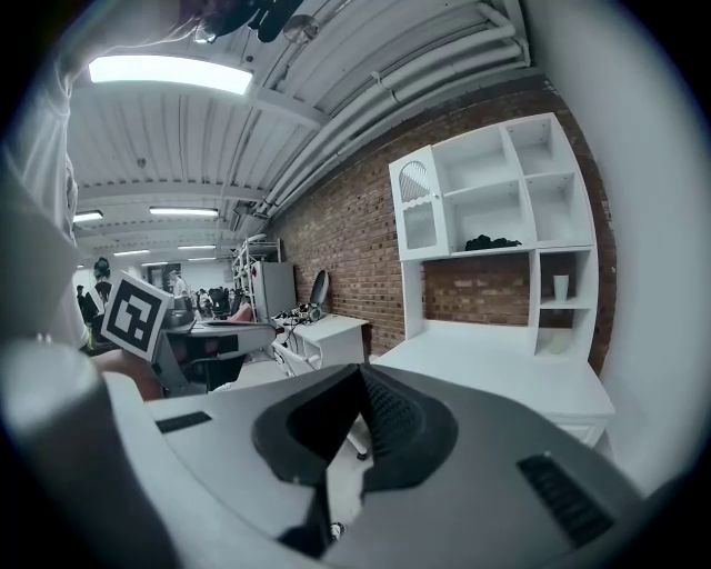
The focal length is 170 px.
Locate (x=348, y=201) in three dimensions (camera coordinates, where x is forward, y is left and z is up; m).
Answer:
(1.708, 0.112, 0.888)

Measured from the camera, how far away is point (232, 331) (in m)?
0.167

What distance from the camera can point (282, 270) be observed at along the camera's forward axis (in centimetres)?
248.2

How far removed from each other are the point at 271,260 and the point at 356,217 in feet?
7.369

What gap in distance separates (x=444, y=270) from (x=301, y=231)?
2.101 m

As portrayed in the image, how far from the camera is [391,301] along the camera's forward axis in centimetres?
146.2

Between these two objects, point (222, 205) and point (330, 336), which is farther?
point (222, 205)

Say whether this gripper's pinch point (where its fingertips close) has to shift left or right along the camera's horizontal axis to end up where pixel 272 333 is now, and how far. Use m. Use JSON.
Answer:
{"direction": "left", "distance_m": 0.110}

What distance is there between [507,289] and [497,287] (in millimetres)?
64

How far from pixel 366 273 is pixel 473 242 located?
995mm

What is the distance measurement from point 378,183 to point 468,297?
4.040 ft

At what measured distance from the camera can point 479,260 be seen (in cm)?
94.2

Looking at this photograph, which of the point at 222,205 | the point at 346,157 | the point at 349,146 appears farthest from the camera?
the point at 222,205

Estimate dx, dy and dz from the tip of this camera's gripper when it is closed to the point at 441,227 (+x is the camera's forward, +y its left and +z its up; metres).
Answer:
(0.692, -0.436, 0.347)

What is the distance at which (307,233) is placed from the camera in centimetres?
233.1

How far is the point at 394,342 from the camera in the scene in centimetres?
147.8

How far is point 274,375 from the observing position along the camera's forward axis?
207.4cm

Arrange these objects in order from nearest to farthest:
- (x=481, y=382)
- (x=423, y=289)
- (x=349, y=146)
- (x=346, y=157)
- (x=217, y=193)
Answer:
(x=481, y=382)
(x=423, y=289)
(x=349, y=146)
(x=346, y=157)
(x=217, y=193)

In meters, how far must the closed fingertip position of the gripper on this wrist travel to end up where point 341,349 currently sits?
1.424

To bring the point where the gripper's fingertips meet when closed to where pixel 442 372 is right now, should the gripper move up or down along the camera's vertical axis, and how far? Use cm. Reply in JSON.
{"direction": "down", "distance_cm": 34.0}

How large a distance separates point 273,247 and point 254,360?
2053 millimetres

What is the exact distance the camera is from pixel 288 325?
1613 millimetres

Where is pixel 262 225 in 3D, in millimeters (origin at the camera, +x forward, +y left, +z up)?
(3370, 2151, 1324)

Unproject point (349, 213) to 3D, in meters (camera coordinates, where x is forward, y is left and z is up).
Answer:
(1.712, 0.099, 0.746)

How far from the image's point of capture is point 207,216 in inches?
99.96

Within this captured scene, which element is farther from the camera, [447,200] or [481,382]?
[447,200]
